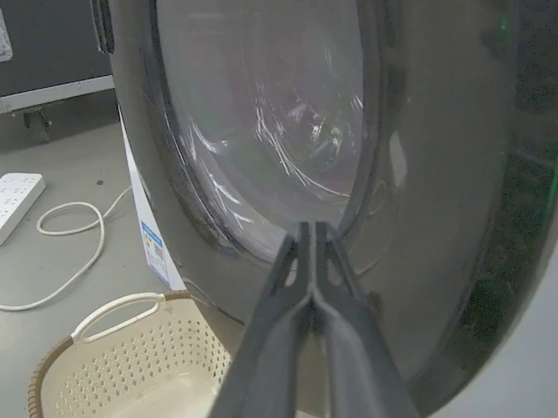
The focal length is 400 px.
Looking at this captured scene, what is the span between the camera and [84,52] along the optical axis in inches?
43.29

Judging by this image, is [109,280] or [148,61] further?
[109,280]

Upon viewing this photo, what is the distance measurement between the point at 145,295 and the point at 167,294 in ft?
0.094

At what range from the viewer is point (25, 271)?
2.550 feet

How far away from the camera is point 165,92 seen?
16.60 inches

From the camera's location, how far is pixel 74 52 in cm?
108.2

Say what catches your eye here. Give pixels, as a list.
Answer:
- washing machine door (433, 206)

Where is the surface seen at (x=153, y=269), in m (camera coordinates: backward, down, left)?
(-0.737, 0.111, 0.229)

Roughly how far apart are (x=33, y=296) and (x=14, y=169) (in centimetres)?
50.1

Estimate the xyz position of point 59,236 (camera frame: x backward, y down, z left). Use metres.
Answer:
(-0.862, 0.060, 0.466)

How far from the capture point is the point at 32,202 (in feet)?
3.102

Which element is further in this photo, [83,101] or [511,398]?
[83,101]

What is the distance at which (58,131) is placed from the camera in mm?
1253

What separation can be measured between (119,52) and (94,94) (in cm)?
121.2

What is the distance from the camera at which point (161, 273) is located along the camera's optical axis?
718mm

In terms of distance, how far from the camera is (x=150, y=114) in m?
0.439

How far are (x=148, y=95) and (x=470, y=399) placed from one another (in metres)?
0.416

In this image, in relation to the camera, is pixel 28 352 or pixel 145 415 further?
pixel 28 352
